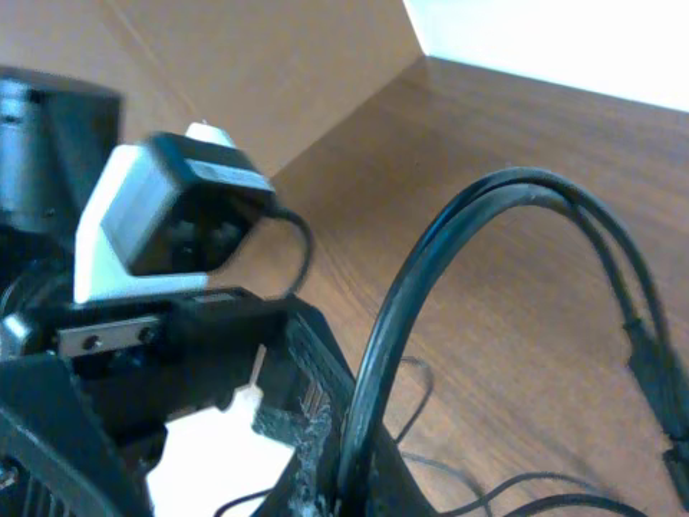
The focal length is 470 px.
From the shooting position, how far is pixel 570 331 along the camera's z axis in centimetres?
41.5

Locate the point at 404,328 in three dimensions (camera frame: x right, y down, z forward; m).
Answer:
(0.011, 0.013, 0.085)

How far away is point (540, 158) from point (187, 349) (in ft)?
1.701

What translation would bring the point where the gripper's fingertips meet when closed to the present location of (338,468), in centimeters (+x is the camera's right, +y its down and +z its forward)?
(-0.2, -0.3, -2.4)

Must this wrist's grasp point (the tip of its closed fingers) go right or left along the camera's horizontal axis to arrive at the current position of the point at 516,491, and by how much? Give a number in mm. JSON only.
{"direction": "right", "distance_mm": 131}

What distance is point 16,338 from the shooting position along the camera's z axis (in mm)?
140

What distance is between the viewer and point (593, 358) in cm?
39.2

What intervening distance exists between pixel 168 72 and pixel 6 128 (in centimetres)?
57.8

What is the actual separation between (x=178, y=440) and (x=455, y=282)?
37.2cm

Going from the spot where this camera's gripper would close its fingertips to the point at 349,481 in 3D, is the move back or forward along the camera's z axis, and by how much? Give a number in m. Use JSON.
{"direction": "back", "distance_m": 0.024}

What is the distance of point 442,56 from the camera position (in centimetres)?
84.5

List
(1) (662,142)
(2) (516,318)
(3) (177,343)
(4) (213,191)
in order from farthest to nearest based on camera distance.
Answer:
(1) (662,142), (2) (516,318), (3) (177,343), (4) (213,191)

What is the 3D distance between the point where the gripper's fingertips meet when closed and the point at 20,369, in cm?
8.7

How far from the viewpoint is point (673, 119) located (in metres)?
0.511

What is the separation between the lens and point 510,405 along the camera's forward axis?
0.399m

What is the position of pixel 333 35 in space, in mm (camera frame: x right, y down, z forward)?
(-18, -378, 787)

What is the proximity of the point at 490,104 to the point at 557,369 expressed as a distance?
1.436 ft

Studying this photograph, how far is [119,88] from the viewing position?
0.673 metres

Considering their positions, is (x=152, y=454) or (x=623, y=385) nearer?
(x=152, y=454)

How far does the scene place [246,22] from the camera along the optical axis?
0.713m

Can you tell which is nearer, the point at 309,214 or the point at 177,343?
the point at 177,343

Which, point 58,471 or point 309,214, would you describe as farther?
point 309,214

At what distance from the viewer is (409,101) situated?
0.802 meters

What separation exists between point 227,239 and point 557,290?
1.218 ft

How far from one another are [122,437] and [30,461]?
67mm

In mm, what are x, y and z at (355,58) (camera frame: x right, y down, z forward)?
(20, -355, 823)

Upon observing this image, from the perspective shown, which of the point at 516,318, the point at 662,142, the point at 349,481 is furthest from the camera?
the point at 662,142
